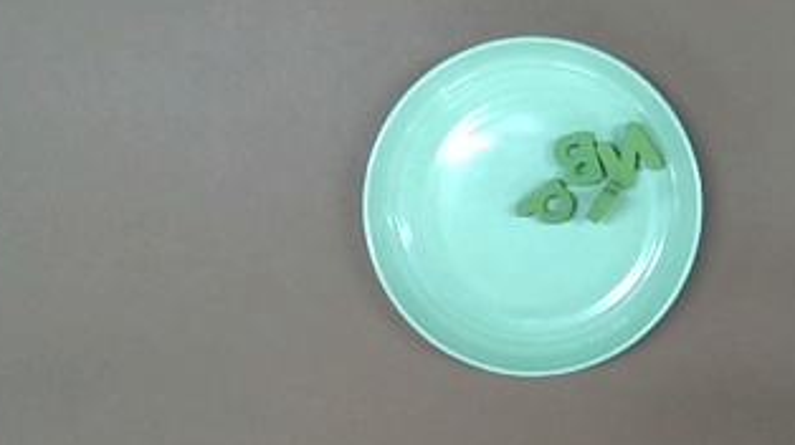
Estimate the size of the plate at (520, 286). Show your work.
Actual span ~ 19.9 cm
Opposite edges: (531, 39), (531, 375)
Apparent span = 375 - 39 = 336 px
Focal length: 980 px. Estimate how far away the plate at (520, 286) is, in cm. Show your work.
Distance = focal length * actual span / apparent span = 980 * 19.9 / 336 = 58.0 cm
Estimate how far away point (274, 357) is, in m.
0.621
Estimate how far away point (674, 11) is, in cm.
58.5
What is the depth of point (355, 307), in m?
0.615
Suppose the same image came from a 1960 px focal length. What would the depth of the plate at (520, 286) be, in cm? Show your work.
Distance = focal length * actual span / apparent span = 1960 * 19.9 / 336 = 116.1 cm
